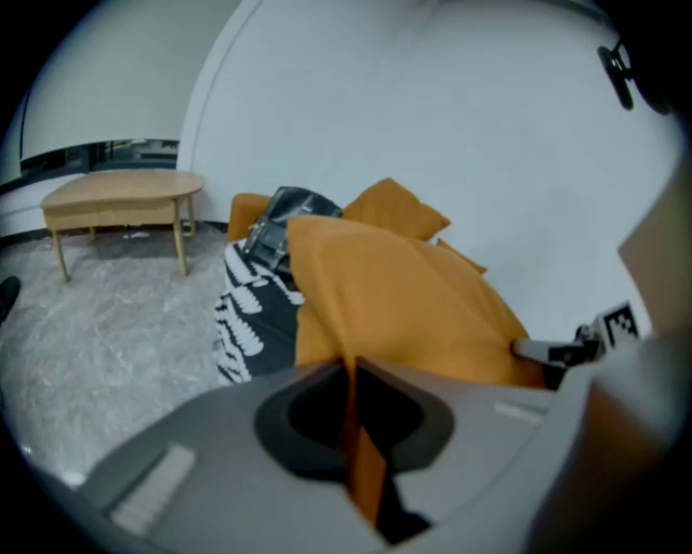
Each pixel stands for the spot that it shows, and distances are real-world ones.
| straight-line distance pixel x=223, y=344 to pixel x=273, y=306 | 19.0 cm |
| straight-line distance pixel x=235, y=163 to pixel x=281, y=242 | 86.7 cm |
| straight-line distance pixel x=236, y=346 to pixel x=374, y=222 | 57.2 cm |
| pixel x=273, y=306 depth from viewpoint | 40.1 cm |
